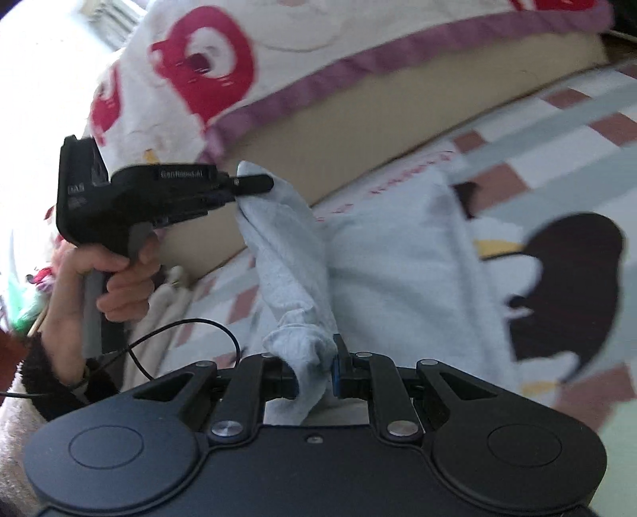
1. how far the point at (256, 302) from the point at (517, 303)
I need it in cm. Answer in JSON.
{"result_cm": 37.6}
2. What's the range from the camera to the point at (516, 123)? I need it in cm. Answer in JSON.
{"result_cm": 30.5}
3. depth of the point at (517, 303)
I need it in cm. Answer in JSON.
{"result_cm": 18.3}
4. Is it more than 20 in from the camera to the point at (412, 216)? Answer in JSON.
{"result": false}
